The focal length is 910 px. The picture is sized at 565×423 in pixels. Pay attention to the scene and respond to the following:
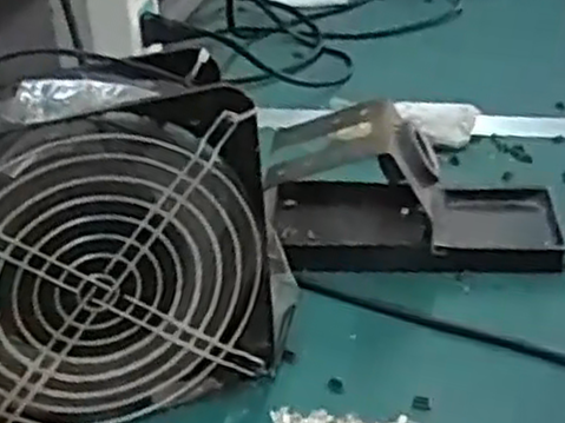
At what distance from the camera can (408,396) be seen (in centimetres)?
41.2

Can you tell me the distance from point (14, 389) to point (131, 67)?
0.142m

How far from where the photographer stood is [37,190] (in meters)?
0.345

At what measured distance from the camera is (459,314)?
0.459 metres

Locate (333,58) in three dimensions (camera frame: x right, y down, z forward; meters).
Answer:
(0.043, -0.130, 0.776)

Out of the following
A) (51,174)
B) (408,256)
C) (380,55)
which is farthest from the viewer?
(380,55)

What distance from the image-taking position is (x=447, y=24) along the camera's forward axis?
848mm

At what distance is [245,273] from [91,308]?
6.7 cm

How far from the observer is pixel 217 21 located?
0.875 metres

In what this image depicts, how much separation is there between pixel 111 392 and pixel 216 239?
0.082 metres

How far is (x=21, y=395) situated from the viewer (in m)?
0.381

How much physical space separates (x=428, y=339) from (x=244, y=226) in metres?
0.117

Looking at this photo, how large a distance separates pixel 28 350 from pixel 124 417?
5.7 cm

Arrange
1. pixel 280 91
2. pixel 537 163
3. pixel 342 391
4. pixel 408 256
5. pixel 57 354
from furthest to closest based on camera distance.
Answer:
pixel 280 91 → pixel 537 163 → pixel 408 256 → pixel 342 391 → pixel 57 354

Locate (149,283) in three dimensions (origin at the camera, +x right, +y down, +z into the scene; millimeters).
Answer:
(-55, 30, 378)

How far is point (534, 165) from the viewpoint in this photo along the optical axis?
1.928 ft

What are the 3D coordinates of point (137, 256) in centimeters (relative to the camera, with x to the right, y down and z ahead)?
(-5.9, 1.8, 37.0)

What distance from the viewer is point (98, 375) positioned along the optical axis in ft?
1.275

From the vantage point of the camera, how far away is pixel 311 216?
55.5 cm

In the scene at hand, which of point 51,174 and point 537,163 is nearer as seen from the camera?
point 51,174

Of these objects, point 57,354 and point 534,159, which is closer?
point 57,354

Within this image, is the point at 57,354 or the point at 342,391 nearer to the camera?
the point at 57,354

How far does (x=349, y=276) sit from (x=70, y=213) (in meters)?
0.185
